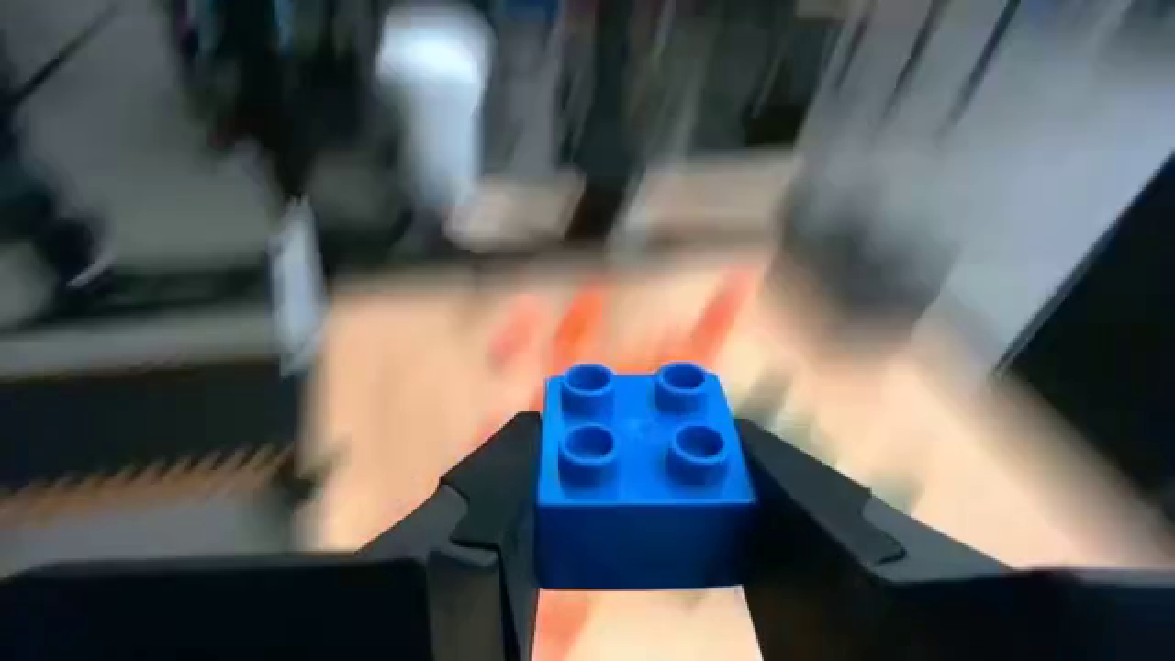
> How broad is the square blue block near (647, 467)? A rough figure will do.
approximately 29 mm
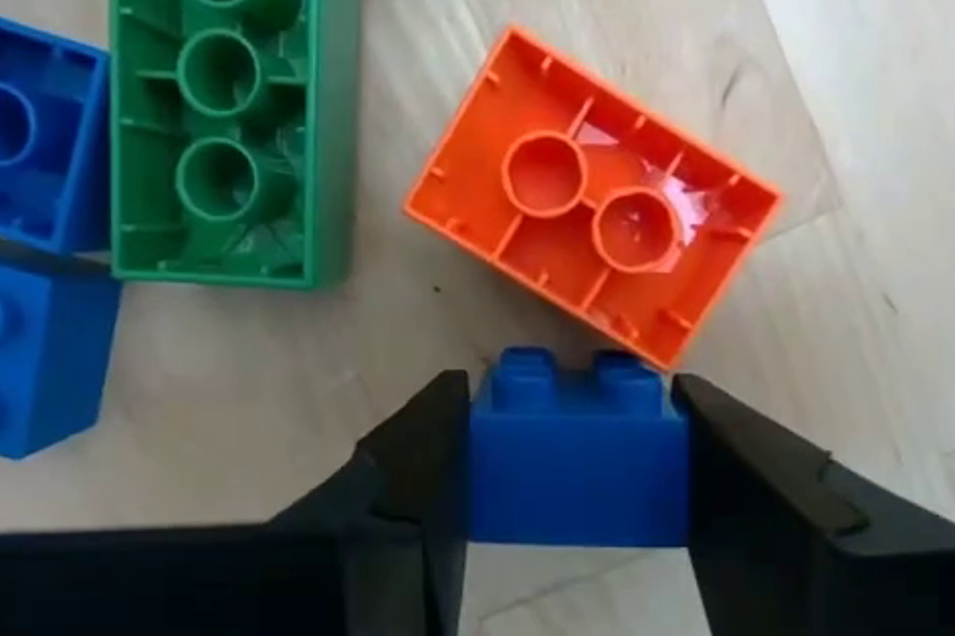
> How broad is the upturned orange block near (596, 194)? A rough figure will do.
approximately 30 mm
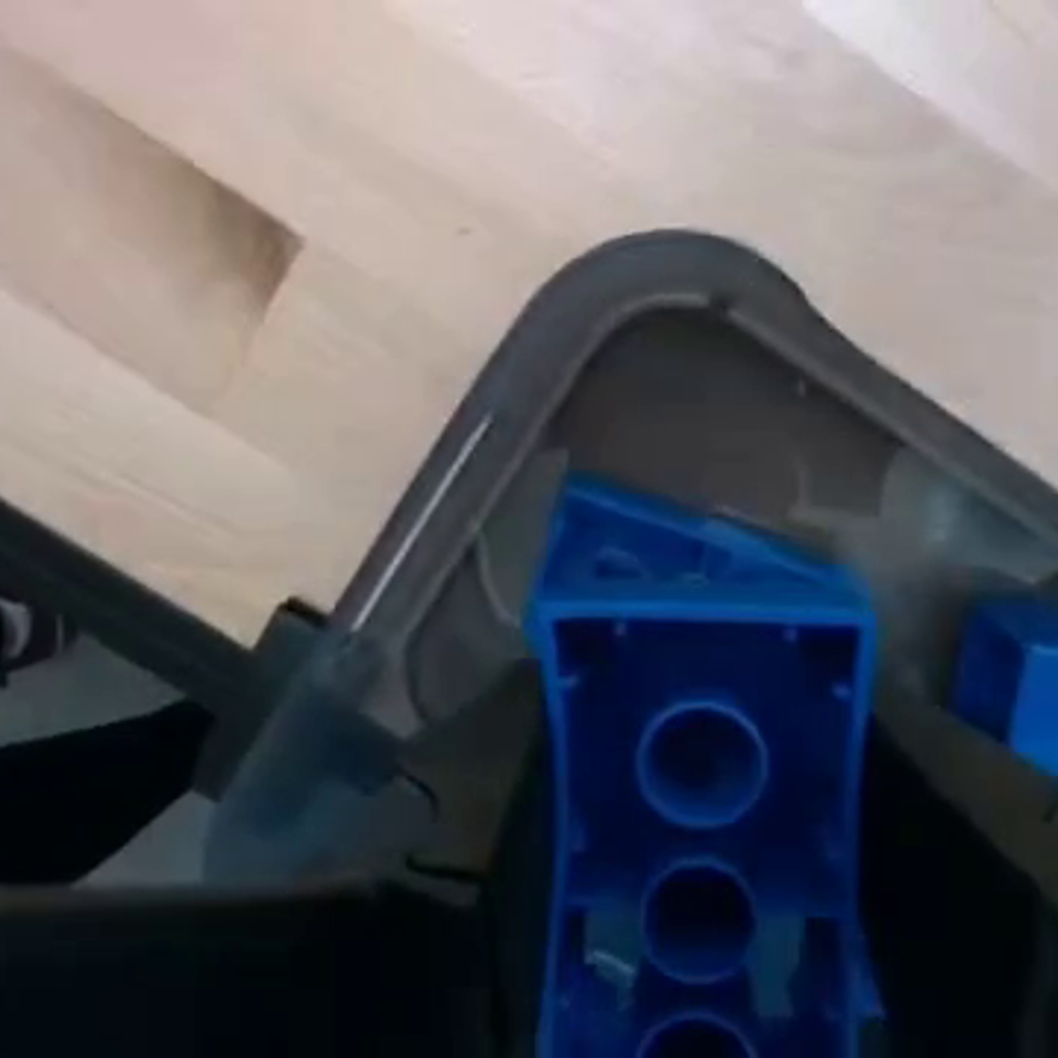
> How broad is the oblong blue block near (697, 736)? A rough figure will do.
approximately 11 mm
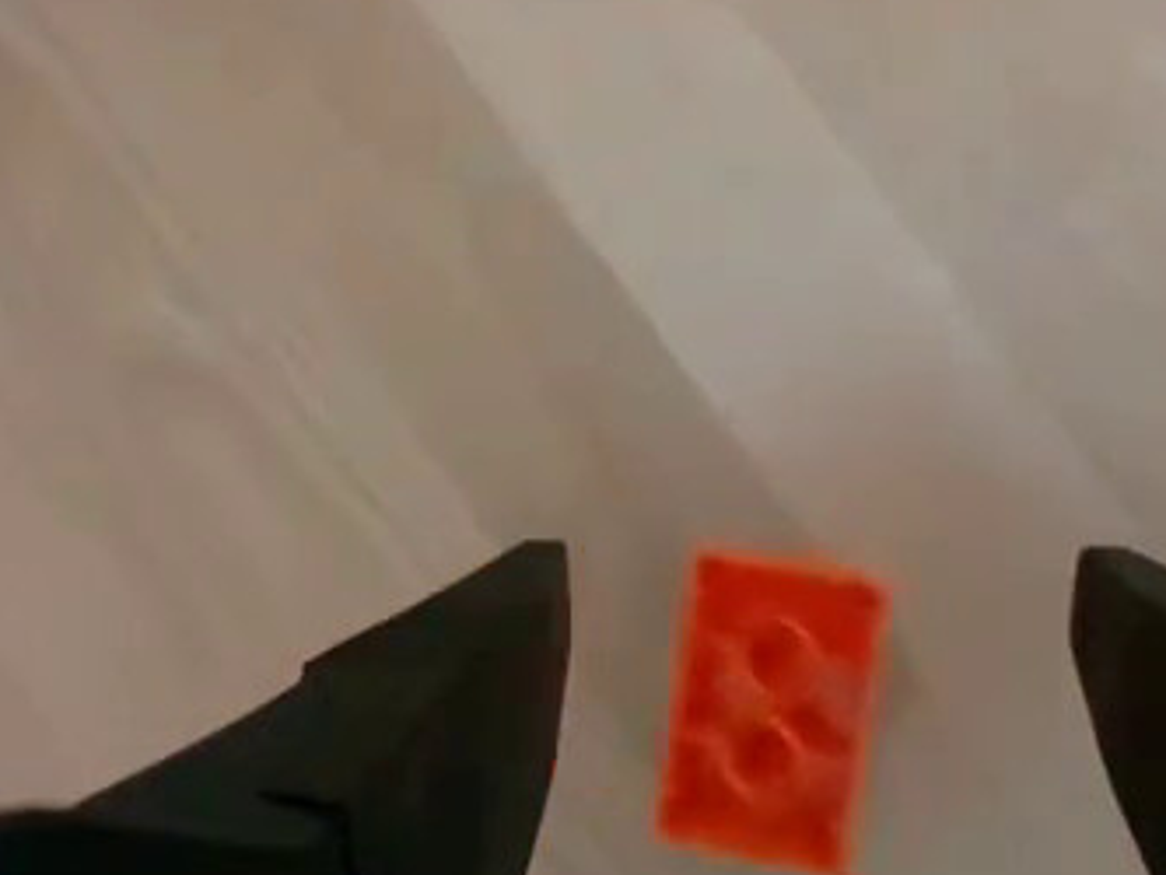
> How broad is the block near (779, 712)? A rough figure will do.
approximately 31 mm
